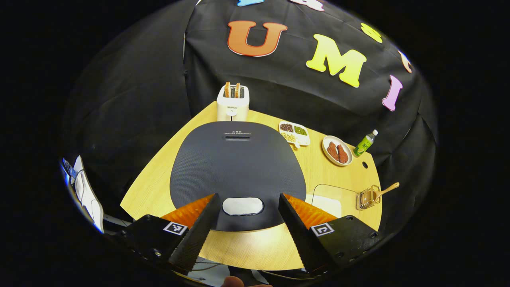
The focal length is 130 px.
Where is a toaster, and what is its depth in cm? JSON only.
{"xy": [232, 103], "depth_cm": 39.4}
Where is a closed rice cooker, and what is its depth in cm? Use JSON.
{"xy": [238, 167], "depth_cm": 20.0}
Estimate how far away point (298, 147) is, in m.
0.493
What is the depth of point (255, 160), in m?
0.215
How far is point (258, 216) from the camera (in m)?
0.149
